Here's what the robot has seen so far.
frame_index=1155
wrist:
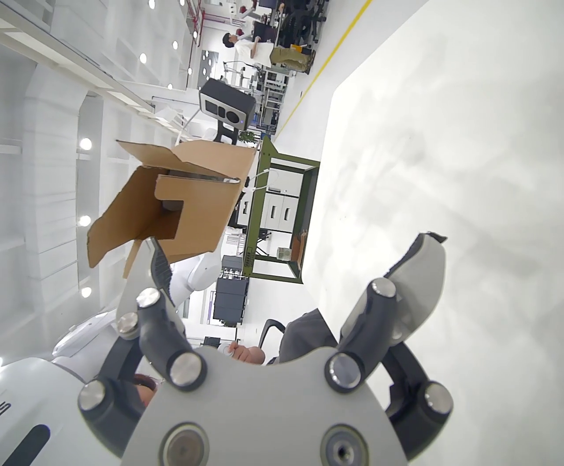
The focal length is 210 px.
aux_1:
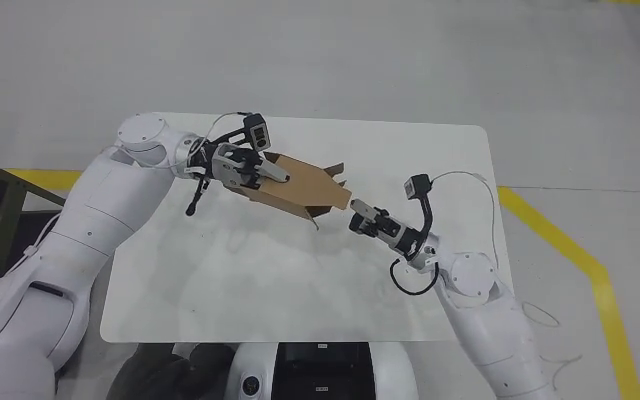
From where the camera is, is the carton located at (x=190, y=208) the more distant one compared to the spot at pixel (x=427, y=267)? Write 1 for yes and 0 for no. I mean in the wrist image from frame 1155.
1
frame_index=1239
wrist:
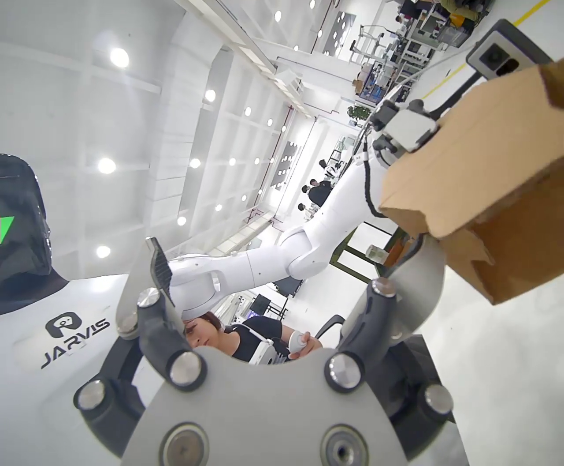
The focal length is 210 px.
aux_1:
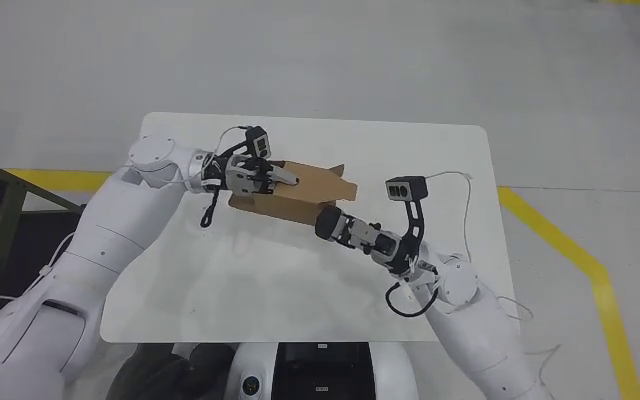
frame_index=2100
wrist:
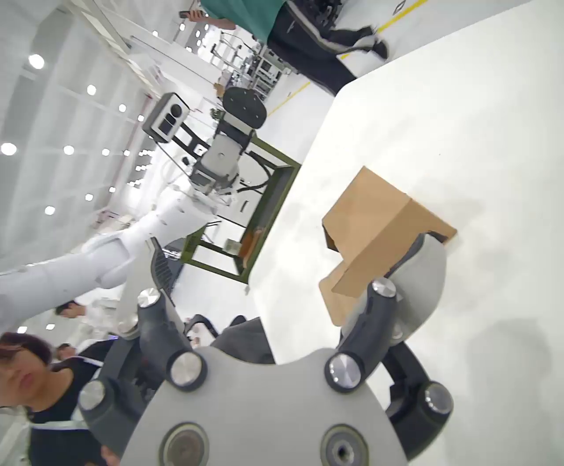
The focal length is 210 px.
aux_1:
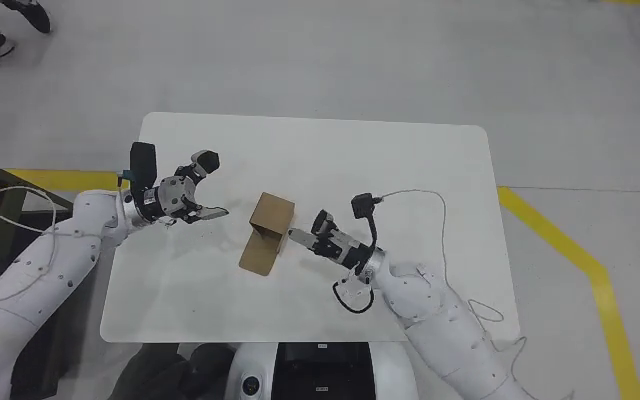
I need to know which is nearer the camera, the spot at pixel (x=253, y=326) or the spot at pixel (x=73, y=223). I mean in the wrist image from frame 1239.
spot at pixel (x=253, y=326)
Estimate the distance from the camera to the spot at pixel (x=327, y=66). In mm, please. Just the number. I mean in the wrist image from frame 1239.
4363
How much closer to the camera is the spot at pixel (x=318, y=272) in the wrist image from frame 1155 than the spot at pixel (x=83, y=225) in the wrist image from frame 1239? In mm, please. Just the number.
3072
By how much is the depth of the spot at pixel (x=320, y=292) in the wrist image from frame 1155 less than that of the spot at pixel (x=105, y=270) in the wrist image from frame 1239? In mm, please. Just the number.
3725
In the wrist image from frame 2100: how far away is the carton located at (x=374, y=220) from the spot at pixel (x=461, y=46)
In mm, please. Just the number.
306
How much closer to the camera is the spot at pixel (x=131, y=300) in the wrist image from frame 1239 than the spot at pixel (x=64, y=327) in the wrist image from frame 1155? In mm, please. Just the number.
3607
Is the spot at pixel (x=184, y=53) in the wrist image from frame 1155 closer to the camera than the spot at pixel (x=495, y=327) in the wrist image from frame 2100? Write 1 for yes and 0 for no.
0
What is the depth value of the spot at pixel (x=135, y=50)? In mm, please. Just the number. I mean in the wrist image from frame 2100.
4002
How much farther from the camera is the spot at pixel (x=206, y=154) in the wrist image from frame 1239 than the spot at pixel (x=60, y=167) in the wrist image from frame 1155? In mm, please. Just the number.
1436
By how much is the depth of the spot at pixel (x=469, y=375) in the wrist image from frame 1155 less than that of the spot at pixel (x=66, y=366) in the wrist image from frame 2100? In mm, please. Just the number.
378
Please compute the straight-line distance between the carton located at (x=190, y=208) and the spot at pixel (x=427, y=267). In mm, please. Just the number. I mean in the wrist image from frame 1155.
154
